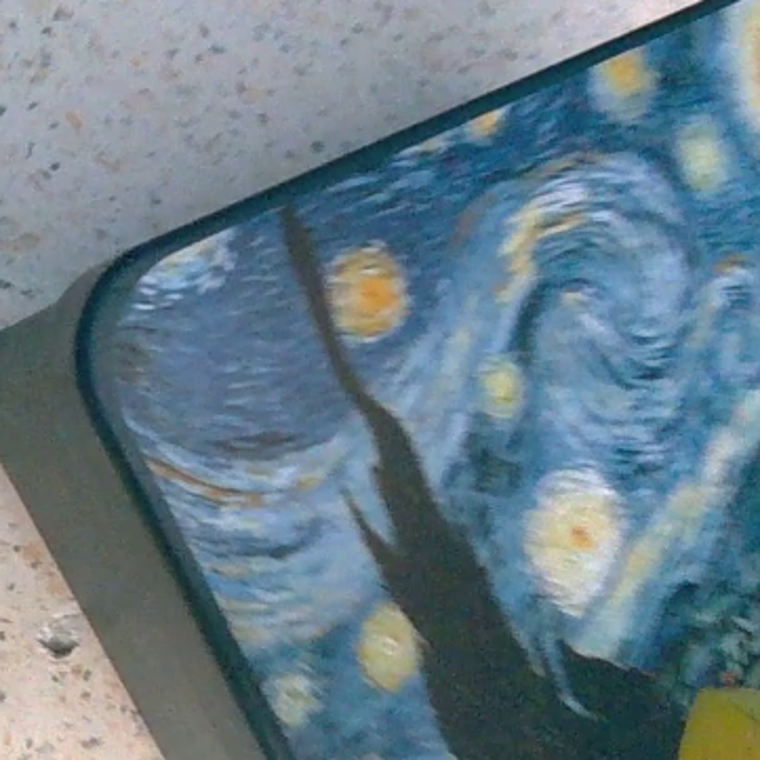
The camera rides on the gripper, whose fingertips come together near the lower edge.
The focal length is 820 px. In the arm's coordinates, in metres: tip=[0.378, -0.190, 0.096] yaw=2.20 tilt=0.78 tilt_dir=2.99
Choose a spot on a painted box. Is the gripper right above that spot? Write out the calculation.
Painted box: pixel (476, 447)
Going straight down, the gripper lands at: (265, 709)
Error right in the image ≈ 0.034 m
Error up in the image ≈ 0.032 m
Image right, in the arm's axes = (cos(yaw), sin(yaw)) = (cos(2.20), sin(2.20)) = (-0.589, 0.808)
Image up, in the arm's axes = (-sin(yaw), cos(yaw)) = (-0.808, -0.589)
Move = error right × image right + error up × image up = 0.034 × (-0.589, 0.808) + 0.032 × (-0.808, -0.589) = (-0.046, 0.009) m
Target = tip + move = (0.378, -0.190) + (-0.046, 0.009) = (0.332, -0.181) m
Distance to move = √((-0.046)² + 0.009²) = 0.047 m
Lined up (within 0.02 m)? 0.047 ≥ 0.02, so no
